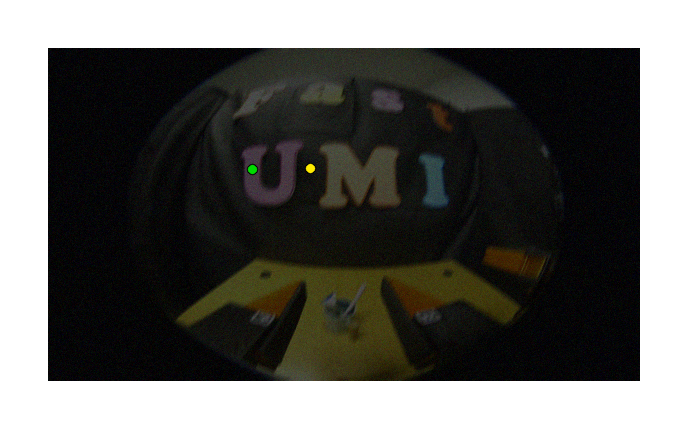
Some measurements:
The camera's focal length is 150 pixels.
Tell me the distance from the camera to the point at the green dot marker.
50.8 cm
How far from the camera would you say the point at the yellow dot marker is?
54.9 cm
